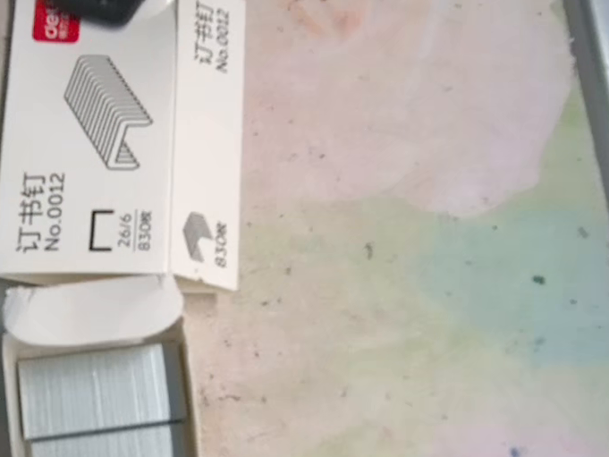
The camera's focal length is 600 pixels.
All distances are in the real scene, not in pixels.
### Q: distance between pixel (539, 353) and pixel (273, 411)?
4.9 centimeters

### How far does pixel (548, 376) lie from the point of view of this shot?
12.2 centimeters

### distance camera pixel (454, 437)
11.3 centimeters

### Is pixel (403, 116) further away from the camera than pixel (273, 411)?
yes

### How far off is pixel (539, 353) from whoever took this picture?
12.3 centimeters

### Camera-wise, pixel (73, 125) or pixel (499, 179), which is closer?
pixel (73, 125)

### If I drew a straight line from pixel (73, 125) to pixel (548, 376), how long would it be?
9.4 centimeters

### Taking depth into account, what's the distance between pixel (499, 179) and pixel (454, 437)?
4.6 centimeters

